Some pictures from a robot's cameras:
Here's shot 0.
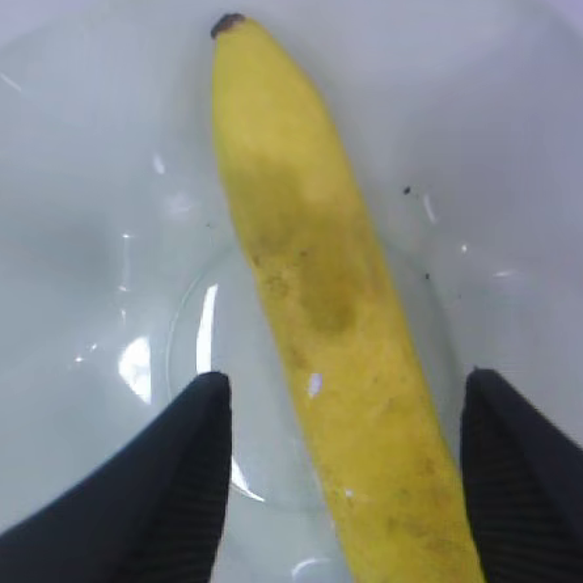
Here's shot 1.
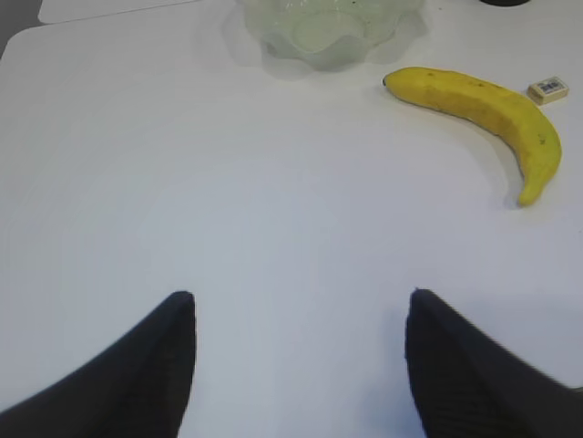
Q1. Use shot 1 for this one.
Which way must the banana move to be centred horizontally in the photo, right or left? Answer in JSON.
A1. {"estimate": "left"}

